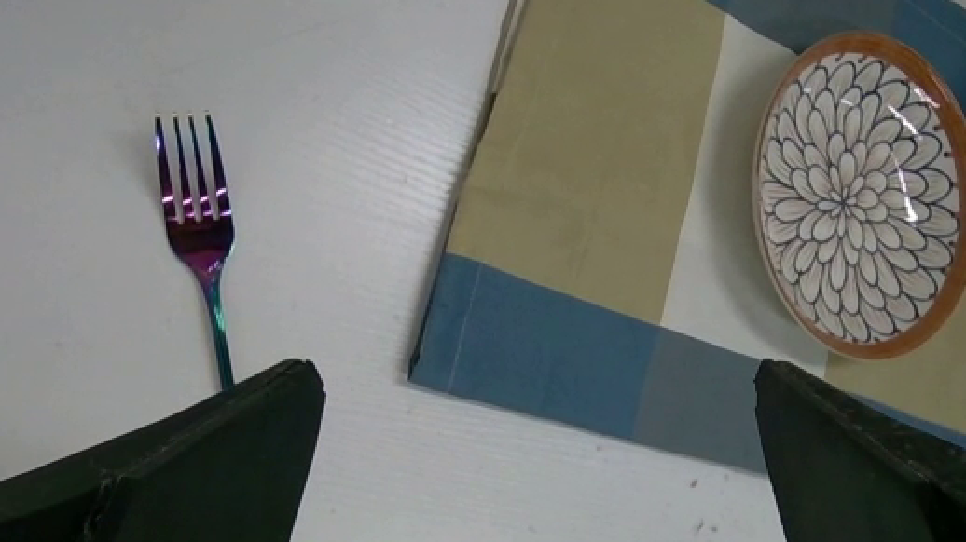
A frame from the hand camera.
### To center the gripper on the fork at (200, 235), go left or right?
left

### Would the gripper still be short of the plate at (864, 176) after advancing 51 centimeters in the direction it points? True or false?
false

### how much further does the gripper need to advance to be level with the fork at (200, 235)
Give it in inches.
5.3 inches

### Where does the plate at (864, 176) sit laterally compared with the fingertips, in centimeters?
20.8 centimeters to the right

